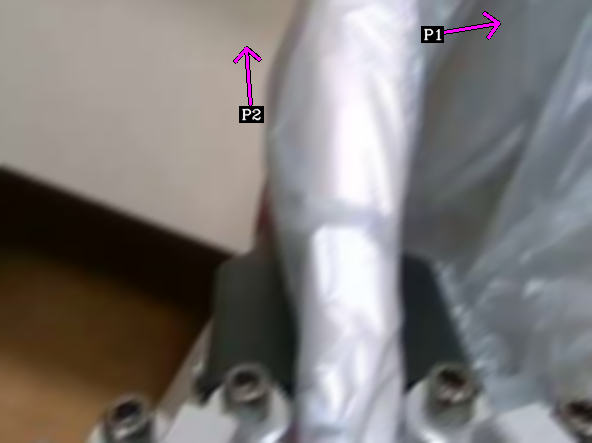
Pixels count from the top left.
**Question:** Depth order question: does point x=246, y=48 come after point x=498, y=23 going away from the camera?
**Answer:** yes

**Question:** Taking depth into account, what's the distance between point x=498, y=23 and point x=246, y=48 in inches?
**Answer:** 6.2

